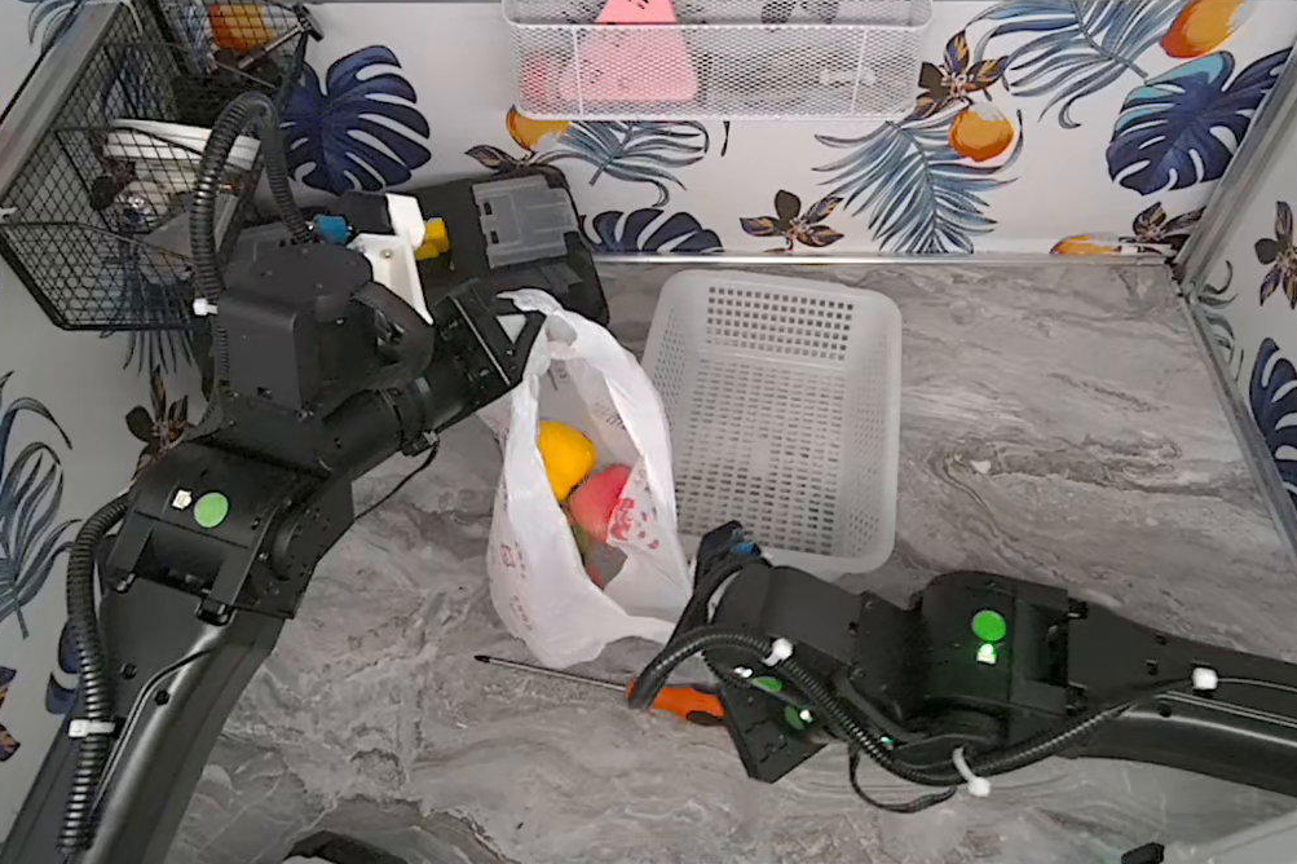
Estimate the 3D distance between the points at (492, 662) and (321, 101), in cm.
64.6
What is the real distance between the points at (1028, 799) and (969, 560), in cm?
23.0
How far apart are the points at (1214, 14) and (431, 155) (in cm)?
87.3
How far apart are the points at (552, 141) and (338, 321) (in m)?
0.721
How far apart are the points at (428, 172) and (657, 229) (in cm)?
29.1
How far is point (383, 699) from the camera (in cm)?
89.0
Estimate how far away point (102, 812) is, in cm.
38.7
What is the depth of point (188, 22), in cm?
99.8
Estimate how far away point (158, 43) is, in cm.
96.3
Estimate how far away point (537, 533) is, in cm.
65.6
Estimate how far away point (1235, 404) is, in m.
1.166
